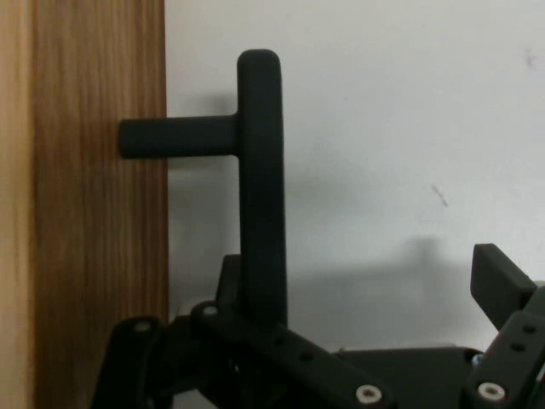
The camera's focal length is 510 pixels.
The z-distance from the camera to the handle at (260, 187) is 14.7 centimeters.
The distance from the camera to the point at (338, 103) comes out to 21.2 centimeters.
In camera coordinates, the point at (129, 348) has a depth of 11.6 centimeters.
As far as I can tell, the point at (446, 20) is 20.9 centimeters from the camera.
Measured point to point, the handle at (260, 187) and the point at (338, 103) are 8.0 centimeters apart.
